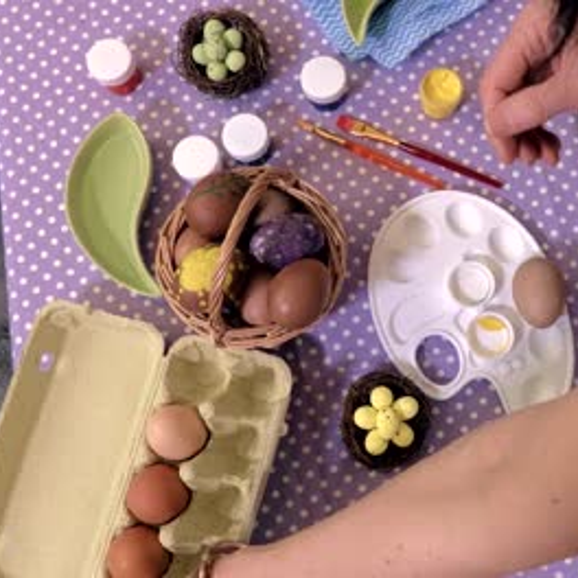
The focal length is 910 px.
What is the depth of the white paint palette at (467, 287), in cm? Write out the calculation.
Edge pixels: (445, 190), (445, 400)
Physical size ≈ 17.3 cm
Size in the image = 400 − 190 = 210 px
Distance from the camera = focal length × physical size / size in the image = 910 × 17.3 / 210 = 75.0 cm
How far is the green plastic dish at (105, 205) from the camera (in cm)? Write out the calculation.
Edge pixels: (119, 111), (128, 290)
Physical size ≈ 15.0 cm
Size in the image = √((128 − 119)² + (290 − 111)²) = 179 px
Distance from the camera = focal length × physical size / size in the image = 910 × 15.0 / 179 = 76.3 cm
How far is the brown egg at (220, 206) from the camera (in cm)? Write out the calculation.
Edge pixels: (228, 171), (197, 234)
Physical size ≈ 5.2 cm
Size in the image = √((228 − 197)² + (234 − 171)²) = 70 px
Distance from the camera = focal length × physical size / size in the image = 910 × 5.2 / 70 = 67.6 cm
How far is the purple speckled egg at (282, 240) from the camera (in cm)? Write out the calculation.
Edge pixels: (248, 252), (321, 226)
Physical size ≈ 5.6 cm
Size in the image = √((321 − 248)² + (252 − 226)²) = 77 px
Distance from the camera = focal length × physical size / size in the image = 910 × 5.6 / 77 = 66.2 cm
